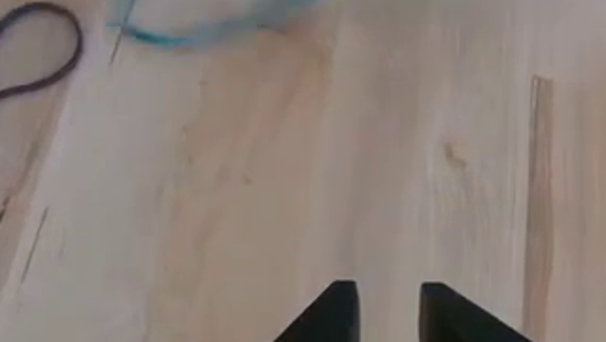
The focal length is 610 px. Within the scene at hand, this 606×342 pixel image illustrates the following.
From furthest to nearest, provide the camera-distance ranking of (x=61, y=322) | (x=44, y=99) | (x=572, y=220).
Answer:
(x=572, y=220), (x=44, y=99), (x=61, y=322)

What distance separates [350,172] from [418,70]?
56 mm

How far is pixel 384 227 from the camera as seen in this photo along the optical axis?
0.225m

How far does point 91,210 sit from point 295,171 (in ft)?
0.233

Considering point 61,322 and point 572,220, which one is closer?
point 61,322

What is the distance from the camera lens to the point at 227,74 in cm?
23.6

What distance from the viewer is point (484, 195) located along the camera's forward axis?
9.37 inches

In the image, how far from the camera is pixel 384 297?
21.6 cm

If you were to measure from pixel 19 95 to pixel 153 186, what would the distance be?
0.055 meters

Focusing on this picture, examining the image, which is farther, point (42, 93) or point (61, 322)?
point (42, 93)

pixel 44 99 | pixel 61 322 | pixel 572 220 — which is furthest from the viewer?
pixel 572 220

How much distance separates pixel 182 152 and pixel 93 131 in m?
0.031

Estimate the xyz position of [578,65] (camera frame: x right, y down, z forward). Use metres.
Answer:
(0.124, -0.047, 0.271)

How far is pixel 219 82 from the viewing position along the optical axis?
234 millimetres

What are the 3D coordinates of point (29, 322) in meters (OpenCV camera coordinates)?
(-0.084, 0.047, 0.192)

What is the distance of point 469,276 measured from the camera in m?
0.225

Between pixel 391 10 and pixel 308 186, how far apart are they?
0.088 m

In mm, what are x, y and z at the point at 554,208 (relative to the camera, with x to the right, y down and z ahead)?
(102, 15, 242)

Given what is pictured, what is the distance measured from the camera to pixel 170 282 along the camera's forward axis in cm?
20.4

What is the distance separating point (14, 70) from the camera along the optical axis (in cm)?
22.0

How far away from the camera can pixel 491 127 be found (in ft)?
0.820

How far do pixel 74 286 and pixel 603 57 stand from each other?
0.241m
